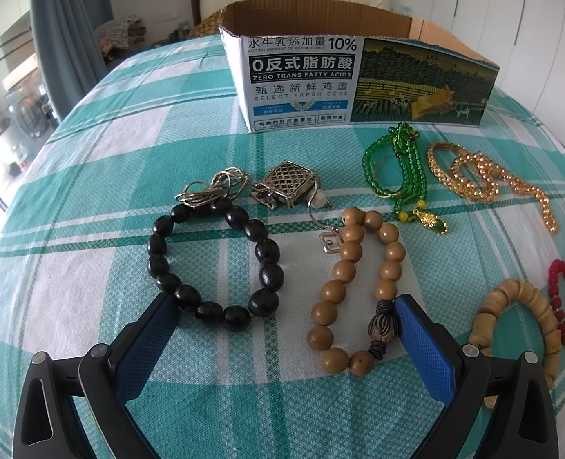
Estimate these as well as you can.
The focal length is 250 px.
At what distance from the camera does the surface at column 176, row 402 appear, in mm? 85
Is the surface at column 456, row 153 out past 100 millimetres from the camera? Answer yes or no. yes
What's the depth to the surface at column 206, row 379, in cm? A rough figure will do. 9
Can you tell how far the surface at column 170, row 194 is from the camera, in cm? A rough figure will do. 15
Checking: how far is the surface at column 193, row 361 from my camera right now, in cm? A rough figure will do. 10
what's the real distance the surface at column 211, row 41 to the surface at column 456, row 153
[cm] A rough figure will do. 52
